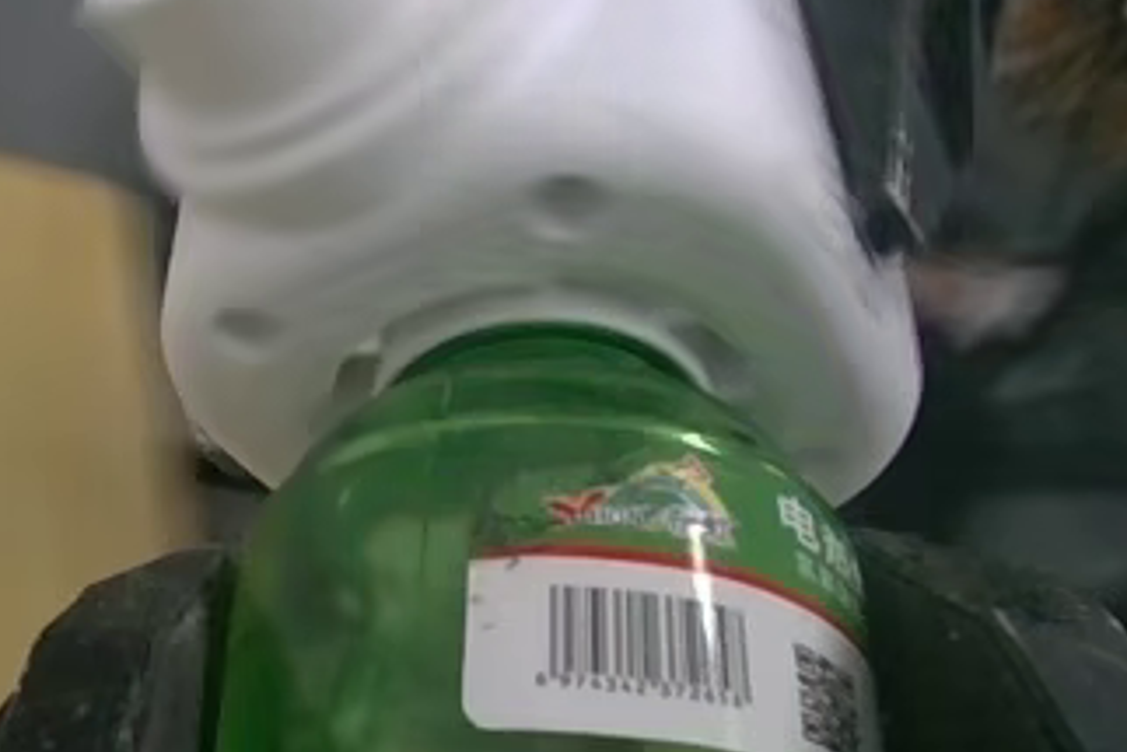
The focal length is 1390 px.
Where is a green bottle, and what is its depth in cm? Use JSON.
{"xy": [547, 722], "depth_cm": 6.8}
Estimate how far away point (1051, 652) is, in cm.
7.1
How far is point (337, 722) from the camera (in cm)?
7.2
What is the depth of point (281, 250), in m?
0.095
